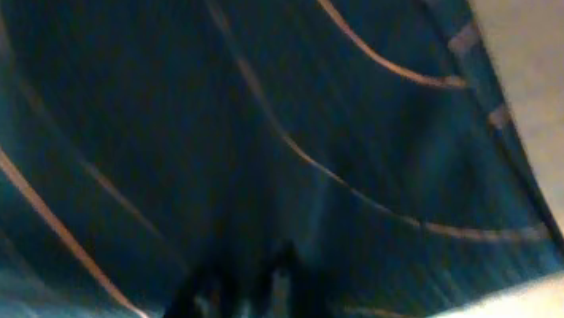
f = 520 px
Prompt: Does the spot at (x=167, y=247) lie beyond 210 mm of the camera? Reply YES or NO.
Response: NO

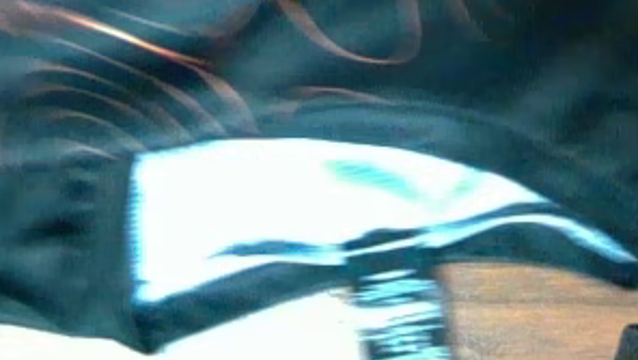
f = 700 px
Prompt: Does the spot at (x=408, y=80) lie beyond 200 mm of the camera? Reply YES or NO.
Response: YES

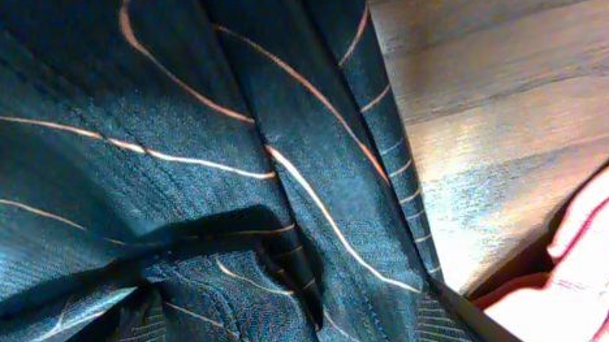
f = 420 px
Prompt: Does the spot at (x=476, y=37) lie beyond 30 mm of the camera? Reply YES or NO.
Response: YES

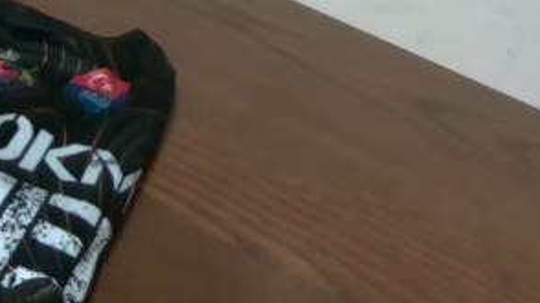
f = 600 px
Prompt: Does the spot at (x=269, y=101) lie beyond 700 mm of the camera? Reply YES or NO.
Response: NO

